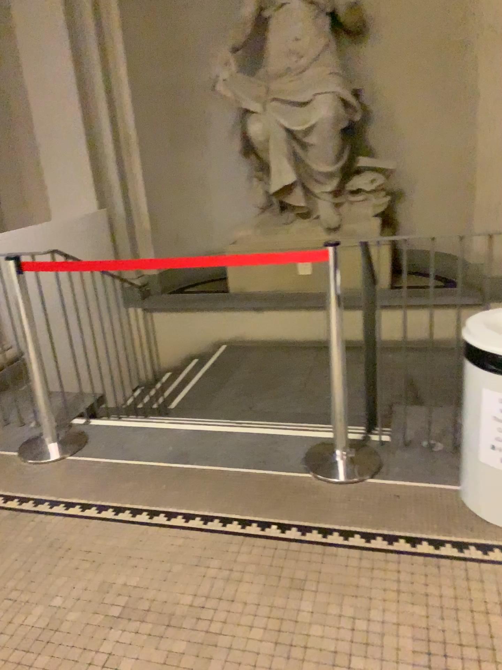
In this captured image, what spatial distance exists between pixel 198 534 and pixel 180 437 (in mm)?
790

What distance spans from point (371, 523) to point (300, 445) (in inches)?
28.0

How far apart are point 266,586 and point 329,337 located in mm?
1030

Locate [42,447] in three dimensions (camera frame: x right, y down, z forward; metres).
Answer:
(-1.09, 0.63, 2.89)

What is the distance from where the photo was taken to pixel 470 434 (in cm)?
203

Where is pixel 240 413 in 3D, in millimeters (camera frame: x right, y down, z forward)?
(-70, 643, 4125)

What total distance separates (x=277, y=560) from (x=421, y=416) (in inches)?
45.8

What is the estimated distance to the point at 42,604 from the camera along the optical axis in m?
1.87

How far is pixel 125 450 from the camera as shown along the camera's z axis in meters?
2.85

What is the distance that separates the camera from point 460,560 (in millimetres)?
1891

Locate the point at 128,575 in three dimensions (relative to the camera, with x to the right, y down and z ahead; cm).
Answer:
(-44, 89, 197)

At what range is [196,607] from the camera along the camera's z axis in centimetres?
180

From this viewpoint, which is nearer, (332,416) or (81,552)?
(81,552)

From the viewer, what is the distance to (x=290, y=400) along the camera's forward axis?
4305mm

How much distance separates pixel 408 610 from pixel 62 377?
3.81 meters

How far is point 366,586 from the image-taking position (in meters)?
1.82

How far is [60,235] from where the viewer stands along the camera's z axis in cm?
482

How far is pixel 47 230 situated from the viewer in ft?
15.4

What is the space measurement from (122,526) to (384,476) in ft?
3.70
